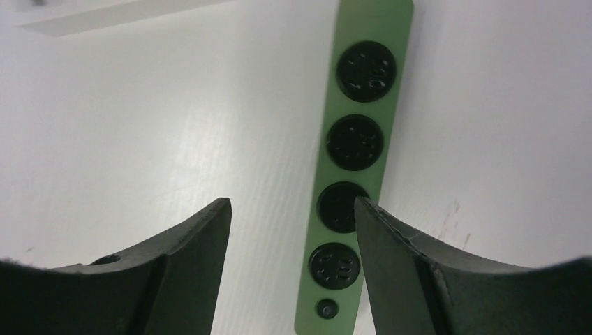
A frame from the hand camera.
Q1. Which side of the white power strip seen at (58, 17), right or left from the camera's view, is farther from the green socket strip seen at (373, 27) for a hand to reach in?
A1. Left.

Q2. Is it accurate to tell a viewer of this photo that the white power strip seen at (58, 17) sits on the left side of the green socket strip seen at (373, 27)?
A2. Yes.

